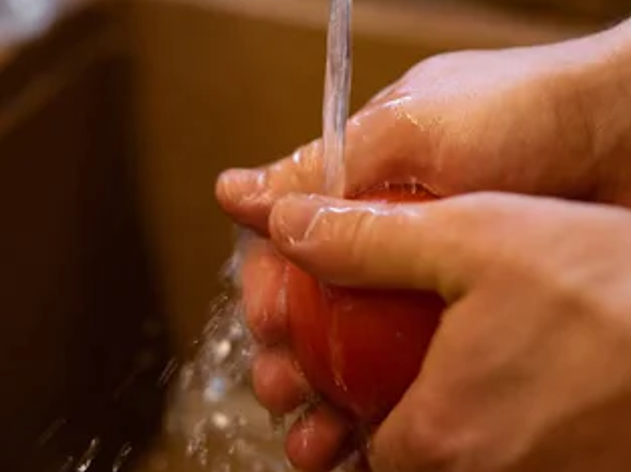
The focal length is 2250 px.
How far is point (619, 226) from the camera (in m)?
0.588
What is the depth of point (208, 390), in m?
0.790
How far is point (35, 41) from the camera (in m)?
0.898
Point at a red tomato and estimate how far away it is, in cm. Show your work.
Location: (361, 335)
Endpoints: (347, 412), (388, 188)
Apparent size = √((388 - 347)² + (412 - 188)²) = 228 px
Real size ≈ 6.3 cm
Distance = focal length · real size / apparent size = 2250 · 6.3 / 228 = 62.2 cm
